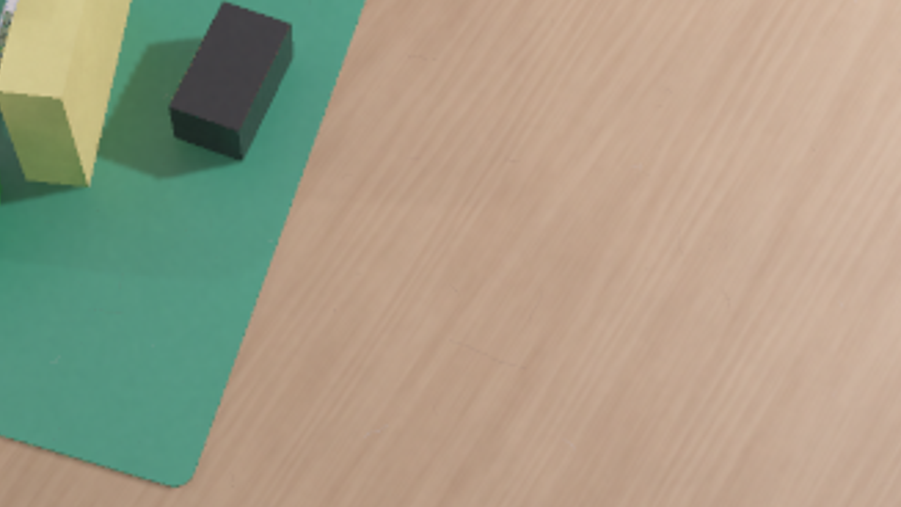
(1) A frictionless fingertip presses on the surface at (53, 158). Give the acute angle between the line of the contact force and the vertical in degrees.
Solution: 90 degrees
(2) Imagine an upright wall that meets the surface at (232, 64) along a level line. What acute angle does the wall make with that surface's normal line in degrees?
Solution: 0 degrees
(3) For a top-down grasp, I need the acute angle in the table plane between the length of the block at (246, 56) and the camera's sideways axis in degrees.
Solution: 69 degrees
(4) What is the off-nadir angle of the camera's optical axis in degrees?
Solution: 25 degrees
